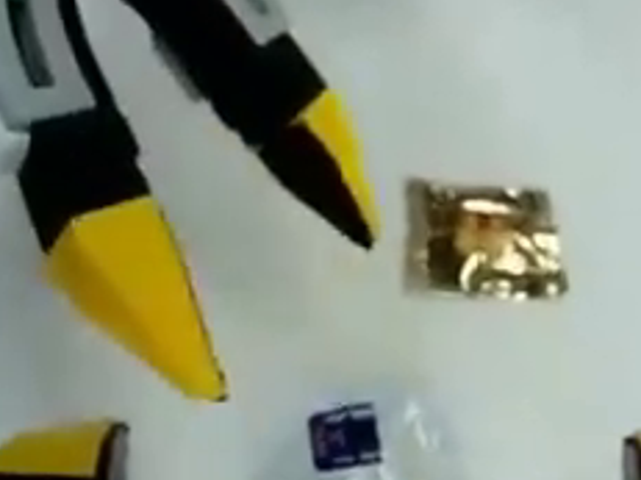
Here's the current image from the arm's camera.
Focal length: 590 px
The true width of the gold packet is 66 mm.
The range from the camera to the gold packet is 241 mm.
